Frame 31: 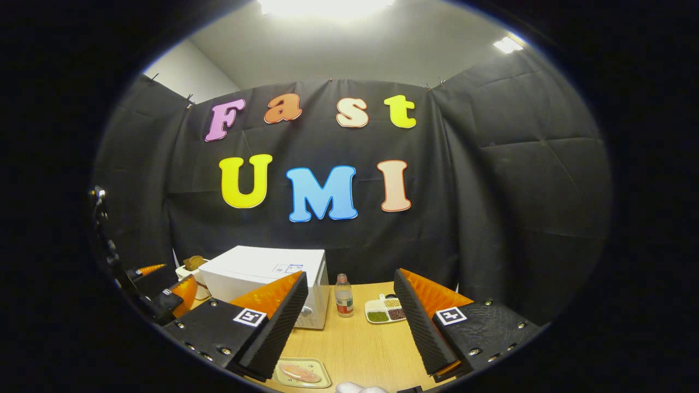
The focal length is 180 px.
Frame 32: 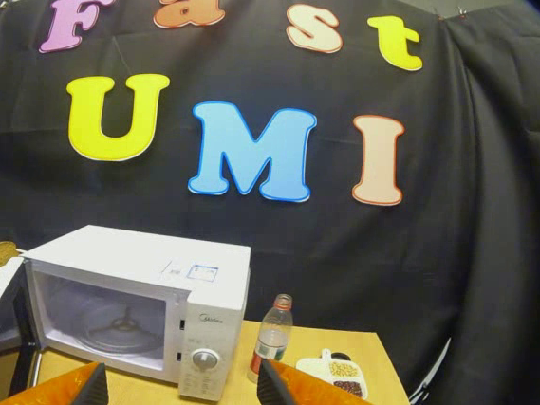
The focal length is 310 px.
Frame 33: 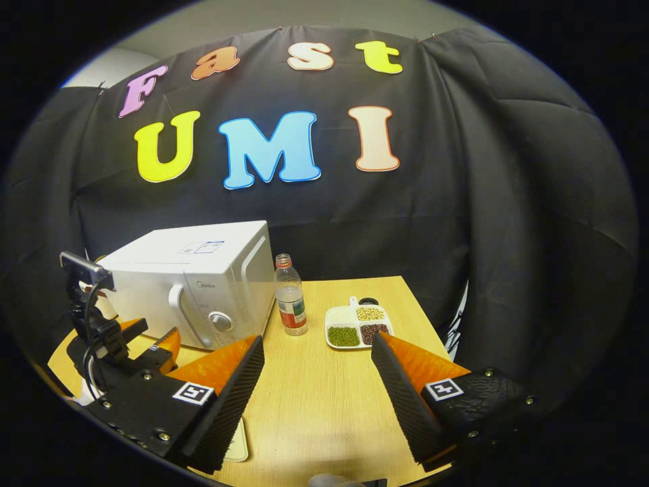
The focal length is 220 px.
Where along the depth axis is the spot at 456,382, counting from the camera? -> 6.2 centimeters.
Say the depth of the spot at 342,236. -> 77.1 centimeters.
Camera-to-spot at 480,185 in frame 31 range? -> 64.5 centimeters.
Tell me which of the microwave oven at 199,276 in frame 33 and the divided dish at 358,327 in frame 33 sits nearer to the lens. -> The microwave oven.
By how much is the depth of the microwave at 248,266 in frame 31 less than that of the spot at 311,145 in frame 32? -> 40.3 centimeters.
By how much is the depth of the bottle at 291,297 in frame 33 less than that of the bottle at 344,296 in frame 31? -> 6.3 centimeters.
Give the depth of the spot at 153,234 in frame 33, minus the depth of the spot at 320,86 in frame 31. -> -34.5 centimeters.
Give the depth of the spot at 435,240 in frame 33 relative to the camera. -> 76.9 centimeters.
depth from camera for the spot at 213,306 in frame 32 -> 38.0 centimeters.
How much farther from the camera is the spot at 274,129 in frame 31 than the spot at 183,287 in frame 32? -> 40.2 centimeters.
